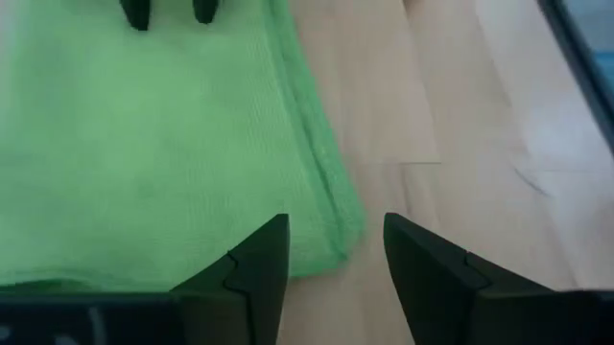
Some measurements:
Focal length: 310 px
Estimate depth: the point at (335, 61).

177 mm

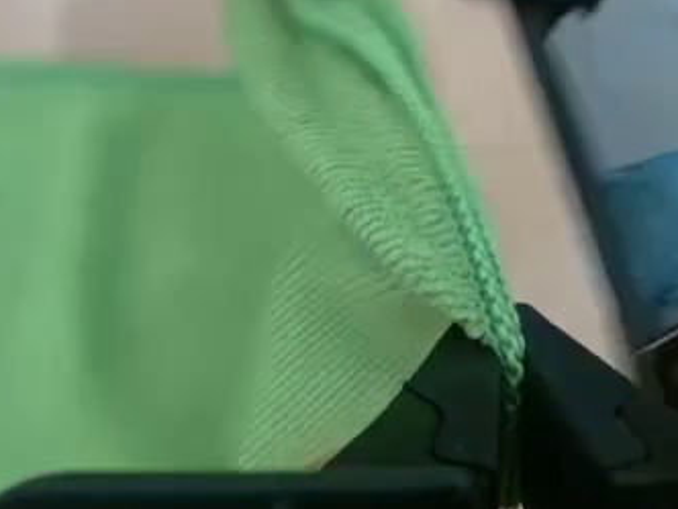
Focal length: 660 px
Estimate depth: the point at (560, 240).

246 mm

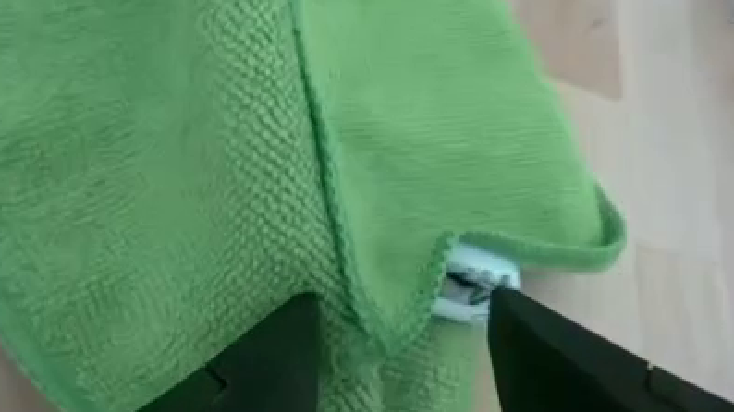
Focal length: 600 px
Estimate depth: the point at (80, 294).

111 mm

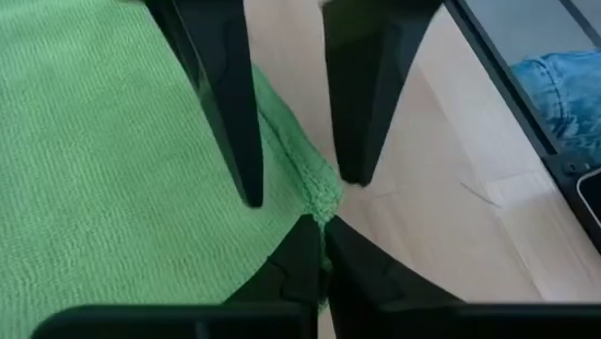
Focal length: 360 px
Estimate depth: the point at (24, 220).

132 mm

